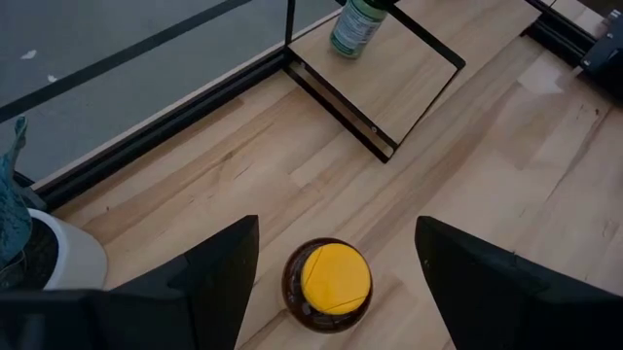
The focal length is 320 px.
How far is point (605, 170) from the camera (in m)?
0.46
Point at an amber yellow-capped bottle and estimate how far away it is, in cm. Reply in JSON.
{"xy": [327, 285], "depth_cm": 21.0}
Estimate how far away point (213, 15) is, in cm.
177.2
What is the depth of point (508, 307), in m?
0.06
